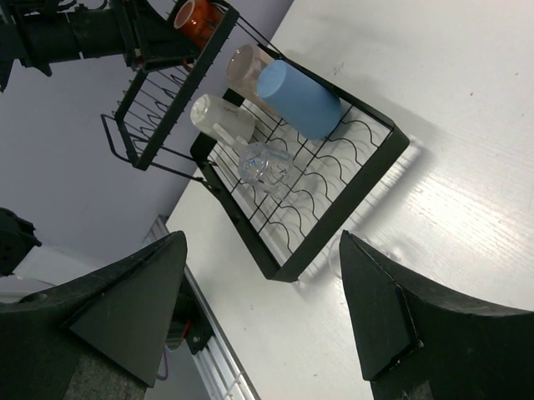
Q: Looking from the camera, where would a wedge on the orange mug stop it from drifting sideways into the blue tumbler, left or right?
A) right B) left
A: A) right
Q: In top-left-origin pixel coordinates, would checking whether the y of the orange mug is below the y of the blue tumbler numerically return true?
A) no B) yes
A: B) yes
Q: If rows were numbered upward starting from the bottom edge, which of the blue tumbler or the orange mug would be in a higher-numbered row?
A) the blue tumbler B) the orange mug
A: B) the orange mug
Q: To make space for a caption beside the blue tumbler, away from the orange mug, should the image be padded on the right or left edge?
A) left B) right
A: B) right
